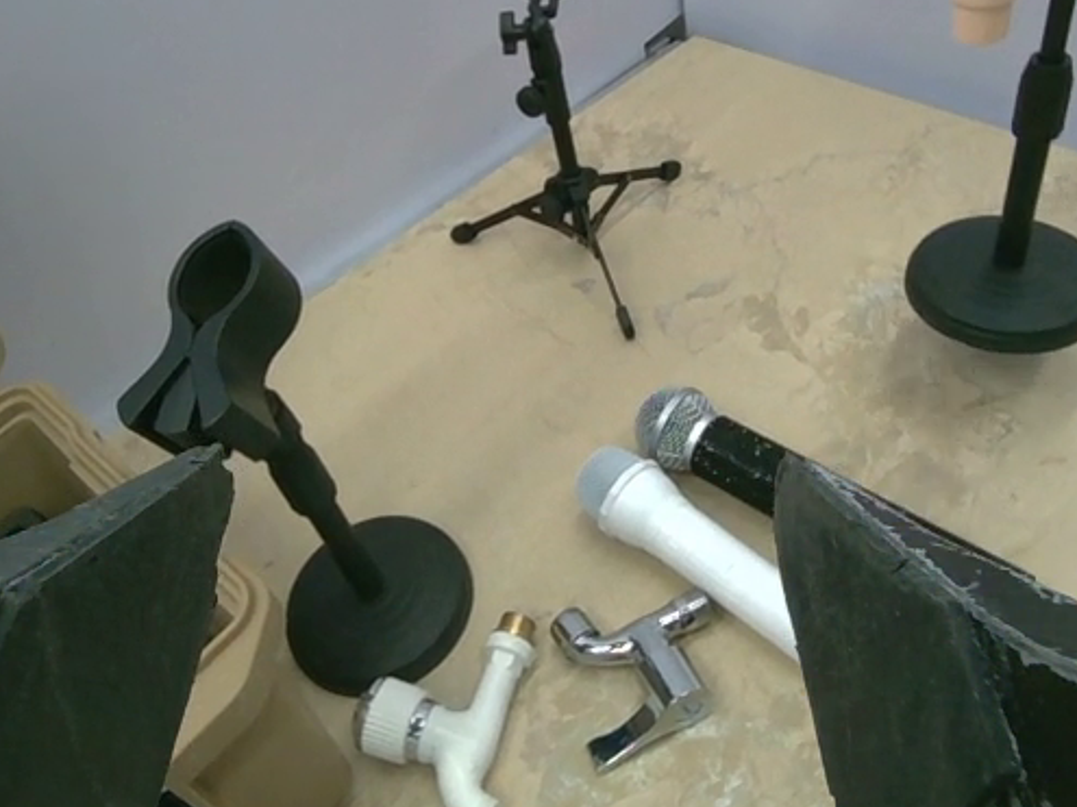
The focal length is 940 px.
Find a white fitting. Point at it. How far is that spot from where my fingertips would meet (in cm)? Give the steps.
Where the fingertips would meet: at (503, 475), depth ≈ 14.8 cm
White fitting: at (407, 731), depth ≈ 45.8 cm
Forward = object depth - fingertip depth = 45.8 - 14.8 = 31.0 cm
Right of the fingertips ≈ -6.4 cm
Down from the fingertips ≈ 17.8 cm
Distance = √(forward² + right² + down²) = √(31.0² + (-6.4)² + 17.8²) = 36.3 cm
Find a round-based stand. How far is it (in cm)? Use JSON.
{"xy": [1010, 312], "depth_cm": 51.4}
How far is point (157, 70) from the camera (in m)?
0.636
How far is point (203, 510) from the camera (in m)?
0.132
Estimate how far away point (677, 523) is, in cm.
50.6
